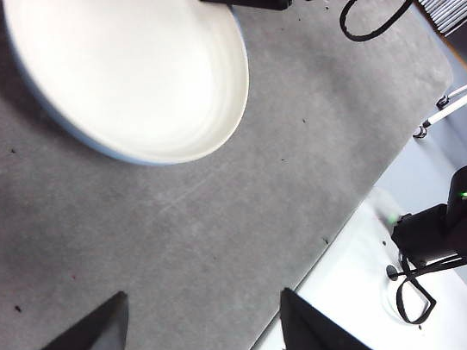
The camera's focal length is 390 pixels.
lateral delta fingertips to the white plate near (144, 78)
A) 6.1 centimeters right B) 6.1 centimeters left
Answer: B)
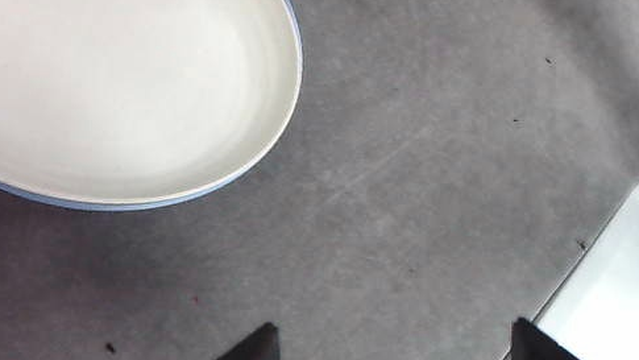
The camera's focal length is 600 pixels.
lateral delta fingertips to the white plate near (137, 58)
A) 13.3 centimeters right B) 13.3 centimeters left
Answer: B)
